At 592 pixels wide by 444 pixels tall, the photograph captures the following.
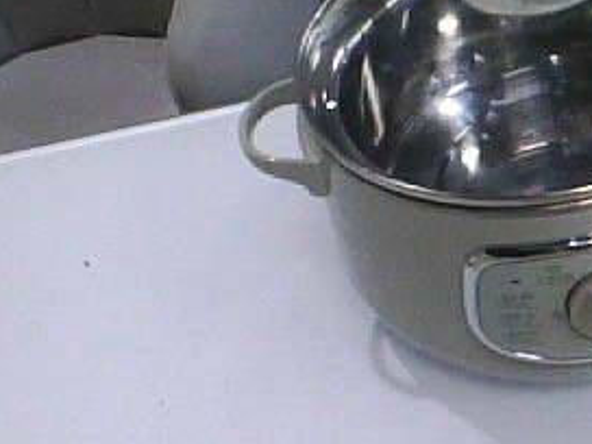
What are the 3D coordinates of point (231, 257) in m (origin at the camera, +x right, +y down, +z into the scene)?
(-0.040, 0.023, 0.672)

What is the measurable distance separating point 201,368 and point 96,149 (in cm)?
24.4

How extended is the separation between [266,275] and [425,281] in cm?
17.8

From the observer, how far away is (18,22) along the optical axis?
59.43 inches

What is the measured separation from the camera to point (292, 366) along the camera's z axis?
59.6 cm

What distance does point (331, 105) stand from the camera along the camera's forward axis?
52.3cm

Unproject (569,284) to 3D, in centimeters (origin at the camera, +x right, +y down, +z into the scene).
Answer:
(11.5, 2.6, 45.5)

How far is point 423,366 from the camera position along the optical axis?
57.3 cm

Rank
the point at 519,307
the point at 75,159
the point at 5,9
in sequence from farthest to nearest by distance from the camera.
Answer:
the point at 5,9, the point at 75,159, the point at 519,307

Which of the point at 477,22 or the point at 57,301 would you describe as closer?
the point at 477,22

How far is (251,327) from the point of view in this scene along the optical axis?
626mm

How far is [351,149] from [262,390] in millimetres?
167

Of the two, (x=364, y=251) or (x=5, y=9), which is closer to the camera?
(x=364, y=251)

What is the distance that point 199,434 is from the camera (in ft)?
1.902

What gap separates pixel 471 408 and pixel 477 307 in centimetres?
8.9

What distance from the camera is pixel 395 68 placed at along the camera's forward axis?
548 millimetres

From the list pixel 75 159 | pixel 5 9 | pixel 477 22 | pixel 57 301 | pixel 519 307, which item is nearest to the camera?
pixel 519 307

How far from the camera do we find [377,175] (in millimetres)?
472

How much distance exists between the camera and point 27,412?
2.048ft

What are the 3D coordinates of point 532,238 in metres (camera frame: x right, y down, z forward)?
(0.098, 0.007, 0.448)

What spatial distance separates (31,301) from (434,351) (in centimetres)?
28.9

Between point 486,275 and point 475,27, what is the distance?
11.9cm
